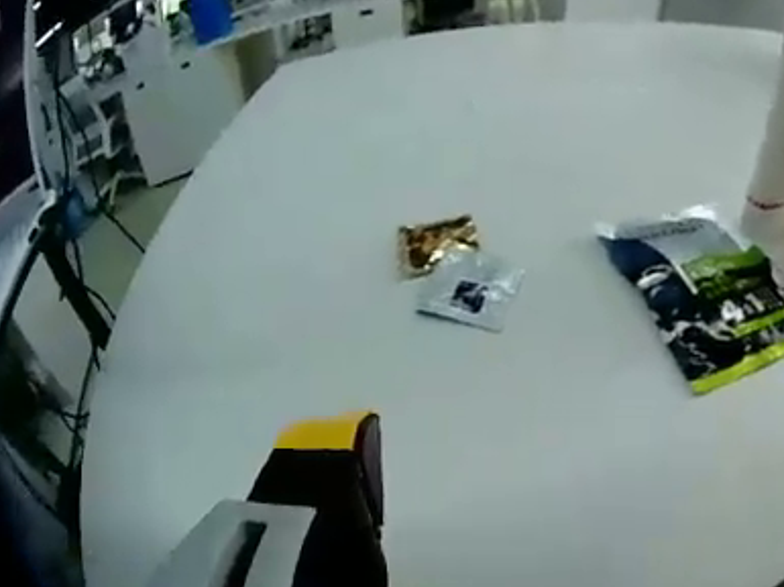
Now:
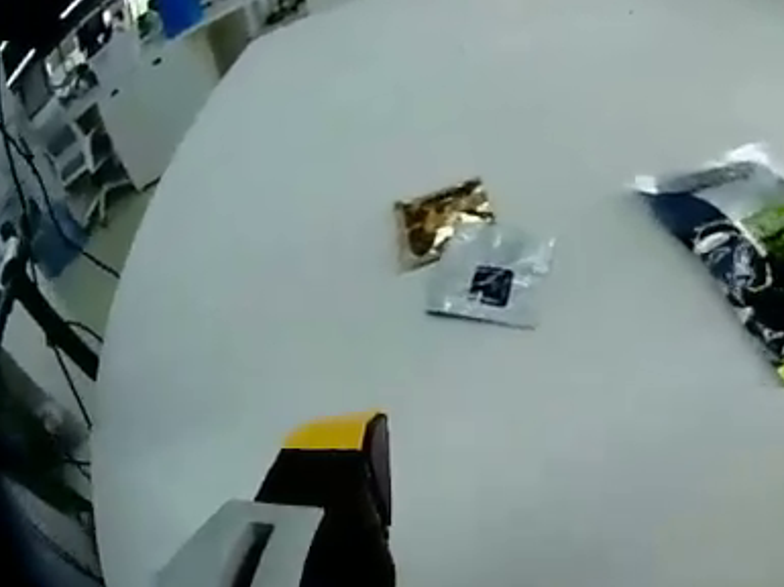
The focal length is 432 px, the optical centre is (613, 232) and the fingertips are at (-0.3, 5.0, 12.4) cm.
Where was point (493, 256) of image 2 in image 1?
[474, 274]
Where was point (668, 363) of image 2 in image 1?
[601, 370]
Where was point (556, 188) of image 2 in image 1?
[533, 228]
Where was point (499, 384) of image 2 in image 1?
[466, 371]
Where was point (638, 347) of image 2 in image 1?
[579, 355]
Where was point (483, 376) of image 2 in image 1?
[454, 363]
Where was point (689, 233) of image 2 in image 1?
[635, 272]
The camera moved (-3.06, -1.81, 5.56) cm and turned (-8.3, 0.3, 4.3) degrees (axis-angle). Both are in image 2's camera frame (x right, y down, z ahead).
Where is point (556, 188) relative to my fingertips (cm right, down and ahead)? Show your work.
Same point in image 1: (533, 228)
Lens distortion: small
With the camera's turn undone = (533, 228) rotated by (8.3, -0.3, -4.3) degrees = (527, 171)
Shift in x = 527 - 556 = -29 px
Pixels from centre = 527 - 613 = -86 px
Depth = (focal length * move right - pixels from centre * move ahead) / shift = (432 * (-3.06) - (-86) * 5.56) / (-29) = (-1321.92 - (-478.16)) / (-29) = -843.76 / (-29) = 29.1 cm
Right of the camera = (x - centre x) * depth / focal length = (556 - 613) * 29.1 / 432 = -3.8 cm
Down from the camera = (y - centre y) * depth / focal length = (188 - 232) * 29.1 / 432 = -3.0 cm
Offset = (right, down, depth) - fingertips = (-3.8, -3.0, 29.1) - (-0.3, 5.0, 12.4) = (-3.5, -8.0, 16.7) cm
Between the fingers? no
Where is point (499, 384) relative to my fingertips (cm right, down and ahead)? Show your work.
Same point in image 1: (466, 371)
Lens distortion: noticeable, but triangulation still works here
With the camera's turn undone = (466, 371) rotated by (8.3, -0.3, -4.3) degrees = (477, 315)
Shift in y = 315 - 384 = -69 px
Pixels from centre = 315 - 232 = 83 px
Depth = (focal length * move down - pixels from centre * move ahead) / shift = (432 * (-1.81) - 83 * 5.56) / (-69) = (-781.92 - 461.48) / (-69) = -1243.4 / (-69) = 18.0 cm
Right of the camera: about -5.1 cm
Down from the camera: about 6.8 cm
Offset = (right, down, depth) - fingertips = (-5.1, 6.8, 18.0) - (-0.3, 5.0, 12.4) = (-4.8, 1.8, 5.6) cm
Between the fingers? no
